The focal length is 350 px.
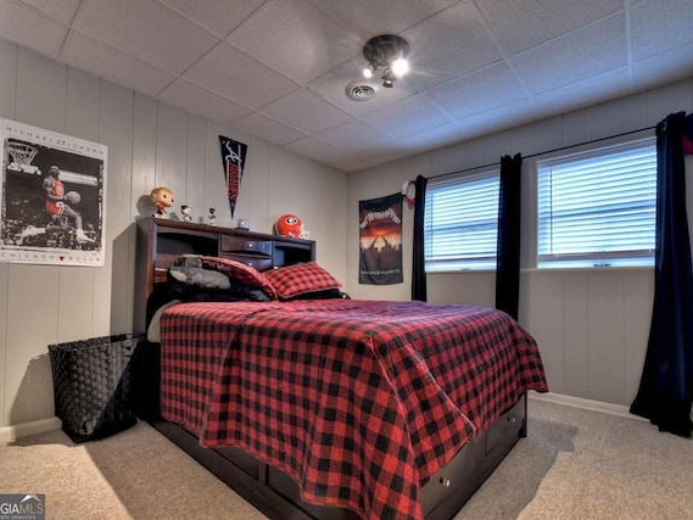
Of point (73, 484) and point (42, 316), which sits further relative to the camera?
point (42, 316)

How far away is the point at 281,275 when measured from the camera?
2.86 meters

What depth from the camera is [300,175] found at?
3912 mm

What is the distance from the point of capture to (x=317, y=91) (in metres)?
2.64

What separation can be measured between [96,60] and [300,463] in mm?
2679

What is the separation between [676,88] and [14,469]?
4.52m

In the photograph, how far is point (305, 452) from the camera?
1161 mm

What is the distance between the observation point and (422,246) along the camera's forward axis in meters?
3.65

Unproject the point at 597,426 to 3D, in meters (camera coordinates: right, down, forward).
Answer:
(1.63, 1.09, 2.25)

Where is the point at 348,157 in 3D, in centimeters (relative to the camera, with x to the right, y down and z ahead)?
(3, -116, 399)

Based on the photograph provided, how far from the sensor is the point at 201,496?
4.96 feet

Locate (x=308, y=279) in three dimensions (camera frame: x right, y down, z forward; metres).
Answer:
(-0.30, 0.16, 2.85)

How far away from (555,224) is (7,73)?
3927mm

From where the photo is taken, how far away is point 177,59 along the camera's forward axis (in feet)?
7.48

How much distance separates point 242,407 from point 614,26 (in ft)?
8.86

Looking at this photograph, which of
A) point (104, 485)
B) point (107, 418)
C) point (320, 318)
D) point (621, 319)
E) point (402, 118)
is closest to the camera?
point (320, 318)

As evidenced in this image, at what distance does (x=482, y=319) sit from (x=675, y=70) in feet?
7.23

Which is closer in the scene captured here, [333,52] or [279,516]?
[279,516]

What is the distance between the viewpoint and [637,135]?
254 cm

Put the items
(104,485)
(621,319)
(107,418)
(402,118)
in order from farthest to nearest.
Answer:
(402,118), (621,319), (107,418), (104,485)

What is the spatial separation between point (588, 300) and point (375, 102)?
227 centimetres

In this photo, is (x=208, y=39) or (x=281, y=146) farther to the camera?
(x=281, y=146)

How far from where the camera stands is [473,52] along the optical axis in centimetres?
216
